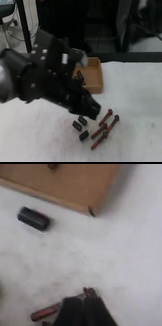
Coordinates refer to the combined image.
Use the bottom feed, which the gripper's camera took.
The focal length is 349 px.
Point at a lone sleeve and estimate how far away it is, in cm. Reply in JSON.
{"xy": [34, 219], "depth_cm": 40.1}
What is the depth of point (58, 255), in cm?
40.2
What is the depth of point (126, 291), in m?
0.380
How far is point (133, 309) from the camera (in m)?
0.375
